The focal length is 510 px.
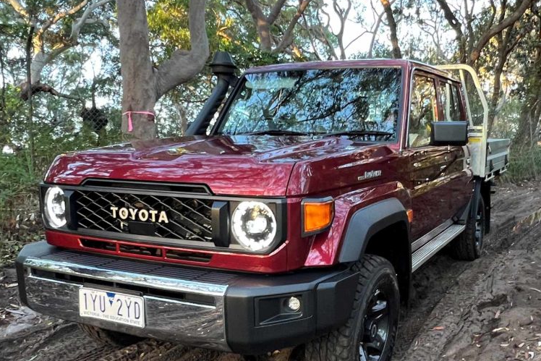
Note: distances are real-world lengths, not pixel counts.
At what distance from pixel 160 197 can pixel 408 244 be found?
1.50 m

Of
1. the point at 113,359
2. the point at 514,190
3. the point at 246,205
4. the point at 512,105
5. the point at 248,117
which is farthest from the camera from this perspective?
the point at 512,105

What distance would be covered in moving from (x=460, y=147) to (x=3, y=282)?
4016mm

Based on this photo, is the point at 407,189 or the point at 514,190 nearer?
the point at 407,189

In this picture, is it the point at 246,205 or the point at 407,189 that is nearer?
the point at 246,205

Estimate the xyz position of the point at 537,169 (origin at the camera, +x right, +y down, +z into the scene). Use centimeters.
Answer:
(573, -23, 1116)

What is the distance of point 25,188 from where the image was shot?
506cm

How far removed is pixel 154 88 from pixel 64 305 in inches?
185

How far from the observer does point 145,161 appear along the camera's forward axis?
8.12 ft

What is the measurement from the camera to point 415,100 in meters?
3.59

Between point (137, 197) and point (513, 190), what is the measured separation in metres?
9.52

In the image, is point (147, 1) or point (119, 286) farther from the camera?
point (147, 1)

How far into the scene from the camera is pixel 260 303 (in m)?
2.06

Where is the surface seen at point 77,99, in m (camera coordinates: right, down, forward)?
(-2.49, -1.04, 6.65)

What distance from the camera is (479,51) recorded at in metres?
13.7

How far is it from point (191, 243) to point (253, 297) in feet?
1.46

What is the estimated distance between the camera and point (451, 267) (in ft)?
16.9

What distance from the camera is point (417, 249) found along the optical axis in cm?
360

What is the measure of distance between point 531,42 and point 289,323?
47.0 feet

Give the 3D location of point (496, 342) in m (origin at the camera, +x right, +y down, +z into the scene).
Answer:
(1.44, 1.03, 3.24)

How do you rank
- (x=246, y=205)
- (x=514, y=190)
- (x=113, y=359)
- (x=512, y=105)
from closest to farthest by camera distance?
1. (x=246, y=205)
2. (x=113, y=359)
3. (x=514, y=190)
4. (x=512, y=105)

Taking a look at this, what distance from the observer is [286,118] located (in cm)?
350

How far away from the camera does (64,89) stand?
11.1 metres
